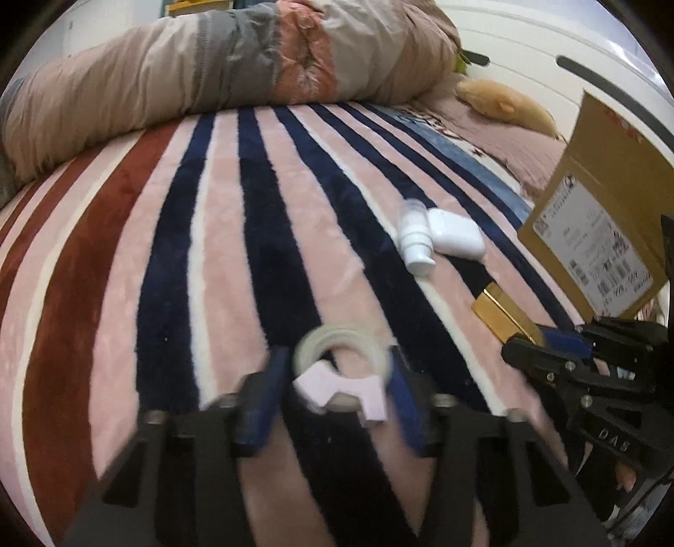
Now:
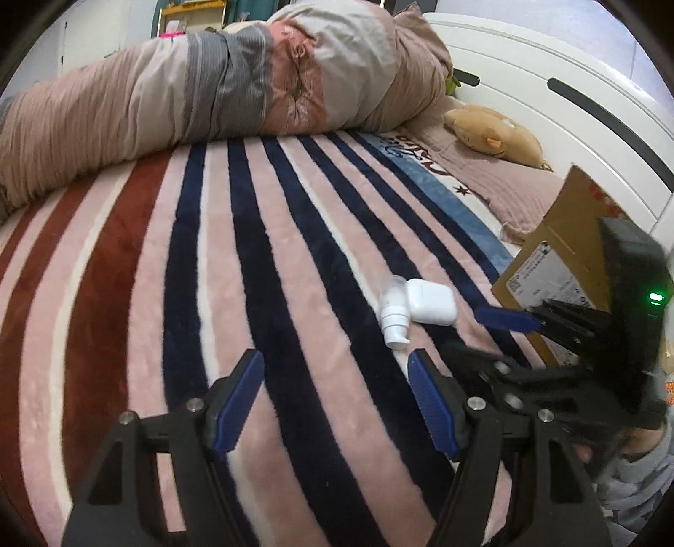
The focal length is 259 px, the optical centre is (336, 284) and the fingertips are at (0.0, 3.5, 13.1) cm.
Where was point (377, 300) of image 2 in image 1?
[394, 226]
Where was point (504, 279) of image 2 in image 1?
[530, 221]
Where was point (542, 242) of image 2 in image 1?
[566, 174]
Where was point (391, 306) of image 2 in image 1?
[411, 226]
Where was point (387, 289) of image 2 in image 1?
[405, 211]
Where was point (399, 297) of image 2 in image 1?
[419, 218]
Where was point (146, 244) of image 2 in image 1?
[147, 186]
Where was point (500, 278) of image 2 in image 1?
[524, 224]
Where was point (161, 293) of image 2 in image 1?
[155, 222]
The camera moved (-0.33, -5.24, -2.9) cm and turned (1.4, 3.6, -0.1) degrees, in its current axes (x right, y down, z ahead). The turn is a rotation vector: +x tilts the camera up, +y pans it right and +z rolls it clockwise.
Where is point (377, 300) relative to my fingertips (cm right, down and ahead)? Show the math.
Same point in image 1: (394, 226)
Lens distortion: small
Without the rotation = (394, 226) rotated by (-1.4, -3.6, 0.1) degrees = (377, 233)
Parallax in y = 233 - 300 = -67 px
Pixels from centre = 233 - 284 = -51 px
Depth = (focal length * move down - pixels from centre * move ahead) / parallax = (259 * (-5.24) - (-51) * (-2.9)) / (-67) = (-1357.16 - 147.9) / (-67) = -1505.06 / (-67) = 22.5 cm
Right of the camera = (x - centre x) * depth / focal length = (377 - 336) * 22.5 / 259 = 3.6 cm
Down from the camera = (y - centre y) * depth / focal length = (300 - 284) * 22.5 / 259 = 1.4 cm
From the fingertips = (right, down, depth) - fingertips = (3.6, 1.4, 22.5) - (0.0, 3.5, 13.1) = (3.6, -2.1, 9.4) cm
Between the fingers? no
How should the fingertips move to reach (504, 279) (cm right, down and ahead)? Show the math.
Same point in image 1: (530, 221)
Lens distortion: too large to triangulate
Depth by eye ≈ 24.3 cm
Right of the camera ≈ 18.6 cm
Down from the camera ≈ -0.6 cm
From the fingertips = (right, down, depth) - fingertips = (18.6, -0.6, 24.3) - (0.0, 3.5, 13.1) = (18.6, -4.1, 11.2) cm
Between the fingers? no
